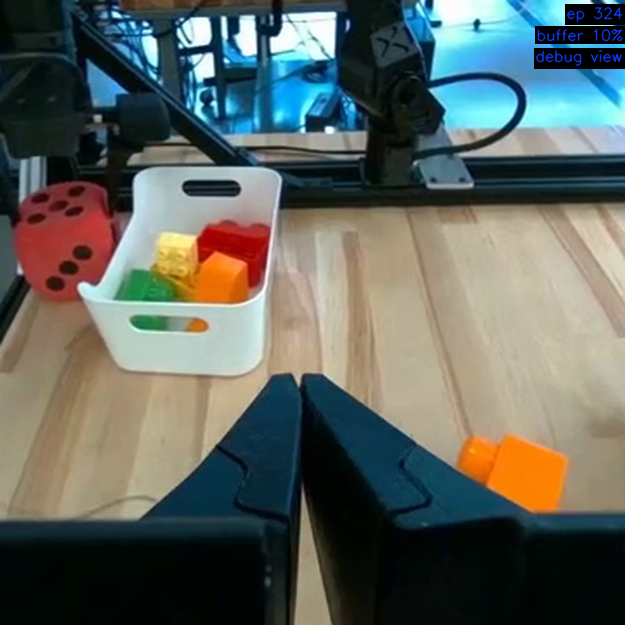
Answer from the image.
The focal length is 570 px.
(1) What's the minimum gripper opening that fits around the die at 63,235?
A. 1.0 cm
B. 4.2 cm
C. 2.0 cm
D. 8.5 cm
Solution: D
